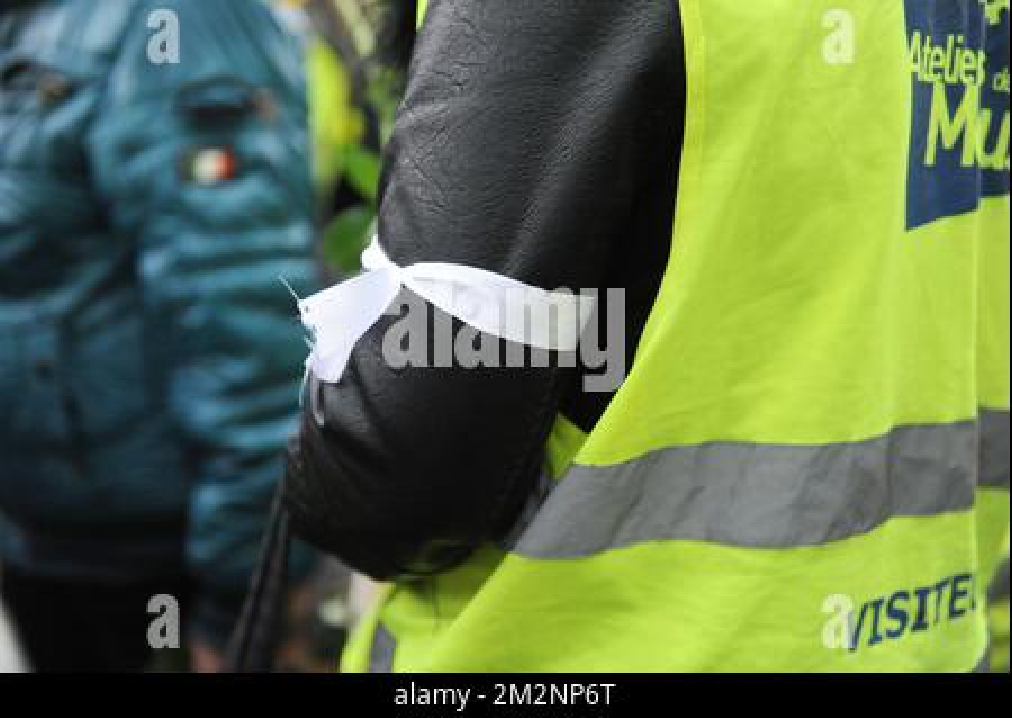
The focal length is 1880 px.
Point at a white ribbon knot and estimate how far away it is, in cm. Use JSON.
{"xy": [446, 293], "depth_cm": 102.5}
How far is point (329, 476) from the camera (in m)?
1.10
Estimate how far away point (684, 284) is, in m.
1.03
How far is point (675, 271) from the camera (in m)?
1.03
